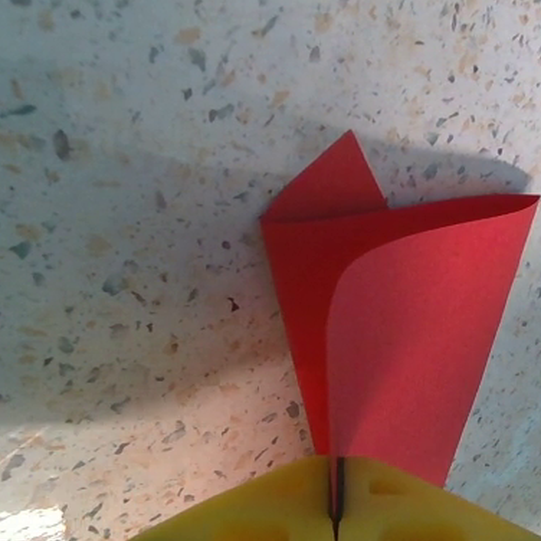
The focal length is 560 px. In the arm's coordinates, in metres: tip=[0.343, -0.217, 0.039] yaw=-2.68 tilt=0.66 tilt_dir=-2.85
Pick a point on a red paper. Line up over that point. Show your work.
Red paper: at (394, 325)
Going straight down, the gripper lands at: (251, 391)
Gap right in the picture ~ 0.036 m
Gap up in the picture ~ 0.002 m
Picture right, in the arm's axes = (cos(yaw), sin(yaw)) = (cos(-2.68), sin(-2.68)) = (-0.895, -0.445)
Picture up, in the arm's axes = (-sin(yaw), cos(yaw)) = (0.445, -0.895)
Move = gap right * picture right + gap up * picture up = 0.036 * (-0.895, -0.445) + 0.002 * (0.445, -0.895) = (-0.031, -0.018) m
New position = tip + move = (0.343, -0.217) + (-0.031, -0.018) = (0.312, -0.235) m
Length of the move = sqrt((-0.031)**2 + (-0.018)**2) = 0.036 m
Lined up to begin with (within 0.02 m)? 0.036 >= 0.02, so no
